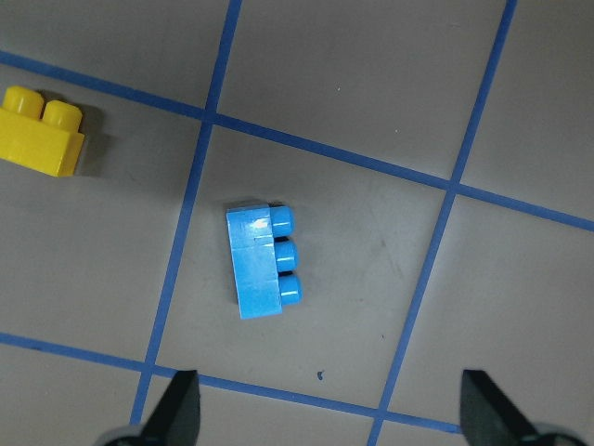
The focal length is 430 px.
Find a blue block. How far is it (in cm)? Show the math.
Position in the image: (261, 255)
Opposite edges: (258, 206), (273, 314)
Size in pixels = √((273 − 258)² + (314 − 206)²) = 109 px
Physical size ≈ 9.7 cm
Distance from the camera = focal length × physical size / size in pixels = 430 × 9.7 / 109 = 38.3 cm
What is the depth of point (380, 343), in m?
0.430
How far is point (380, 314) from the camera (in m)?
0.426
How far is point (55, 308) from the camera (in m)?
0.389
